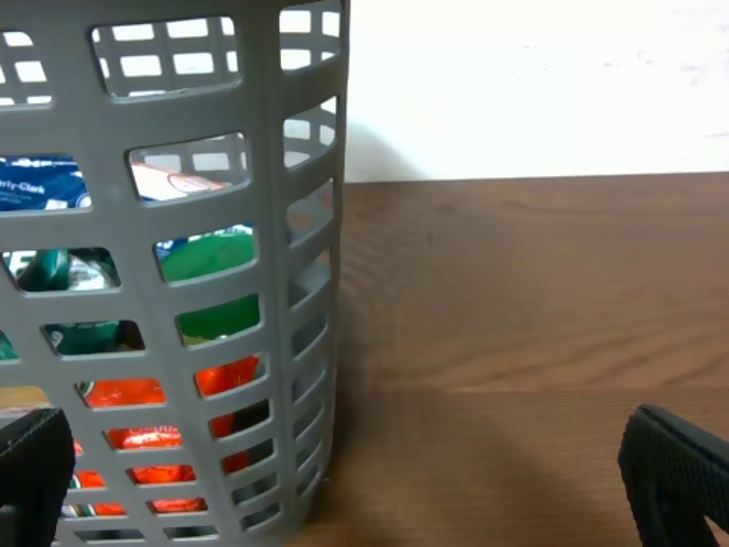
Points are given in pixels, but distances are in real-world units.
The distance of point 195,210 from point 647,280 is about 42.9 cm.
When point 652,129 and point 404,373 are compared by distance to the camera, the closer is point 404,373.
Point 687,239 lies at roughly 48.8 cm from the camera.
